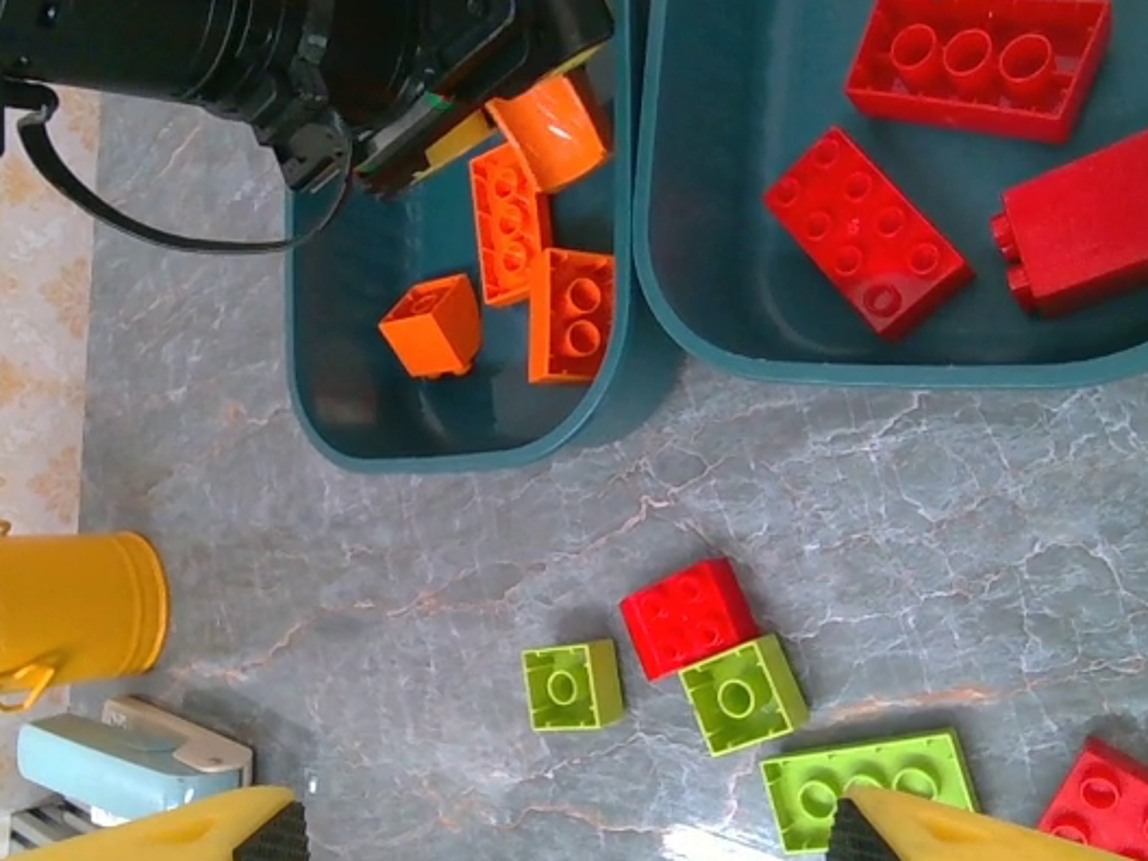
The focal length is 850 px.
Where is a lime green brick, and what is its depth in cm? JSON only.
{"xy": [925, 764], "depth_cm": 26.4}
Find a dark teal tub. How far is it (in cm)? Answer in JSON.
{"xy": [744, 66], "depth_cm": 29.3}
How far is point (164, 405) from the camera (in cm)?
52.3
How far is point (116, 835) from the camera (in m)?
0.076
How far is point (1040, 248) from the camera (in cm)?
22.5
